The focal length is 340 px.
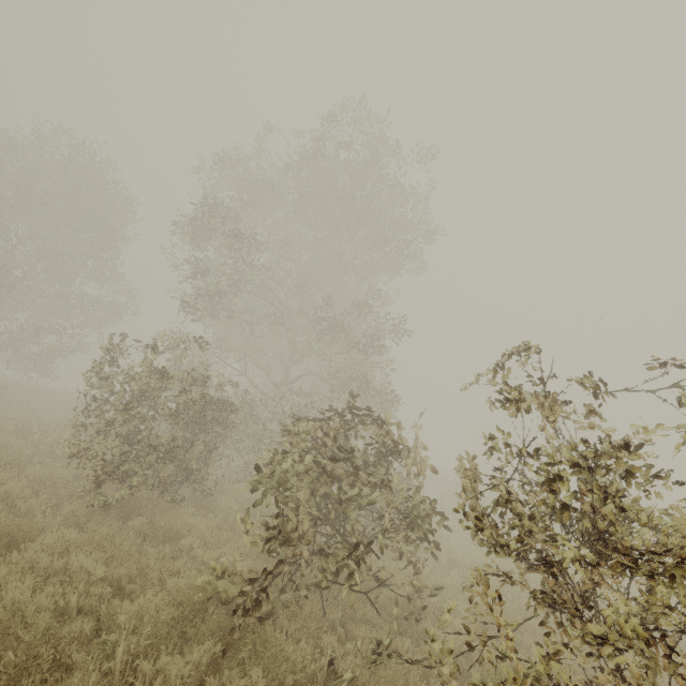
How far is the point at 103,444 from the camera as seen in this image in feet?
23.6

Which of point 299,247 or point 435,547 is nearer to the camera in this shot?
point 435,547

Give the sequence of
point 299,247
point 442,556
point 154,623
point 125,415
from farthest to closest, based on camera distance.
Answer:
point 299,247 → point 442,556 → point 125,415 → point 154,623

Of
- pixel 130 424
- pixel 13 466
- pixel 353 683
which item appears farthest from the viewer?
pixel 13 466

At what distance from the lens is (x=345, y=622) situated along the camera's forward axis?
5703mm

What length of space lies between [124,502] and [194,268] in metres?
8.30

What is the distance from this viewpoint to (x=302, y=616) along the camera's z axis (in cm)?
500

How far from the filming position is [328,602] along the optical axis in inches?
235

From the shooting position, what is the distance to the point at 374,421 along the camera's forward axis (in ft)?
19.3

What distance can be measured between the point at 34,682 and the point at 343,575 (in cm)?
469

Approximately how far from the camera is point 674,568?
162 cm

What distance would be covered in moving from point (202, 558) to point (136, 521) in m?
1.98

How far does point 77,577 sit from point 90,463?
3040mm

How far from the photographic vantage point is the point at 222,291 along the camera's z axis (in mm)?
13789

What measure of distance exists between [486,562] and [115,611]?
8.53m

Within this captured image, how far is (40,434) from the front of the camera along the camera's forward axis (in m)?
10.9

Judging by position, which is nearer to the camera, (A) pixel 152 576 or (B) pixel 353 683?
(B) pixel 353 683

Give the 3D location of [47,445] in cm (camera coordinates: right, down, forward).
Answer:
(-862, 299, 1001)

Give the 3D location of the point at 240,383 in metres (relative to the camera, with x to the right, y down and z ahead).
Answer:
(-8.46, 3.32, 28.36)

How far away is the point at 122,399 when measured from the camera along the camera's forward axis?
855 centimetres

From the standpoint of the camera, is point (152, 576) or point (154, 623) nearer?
point (154, 623)

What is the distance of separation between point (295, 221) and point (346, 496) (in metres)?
17.8

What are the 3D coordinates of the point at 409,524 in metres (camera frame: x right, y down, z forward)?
(1.09, 2.96, 5.59)
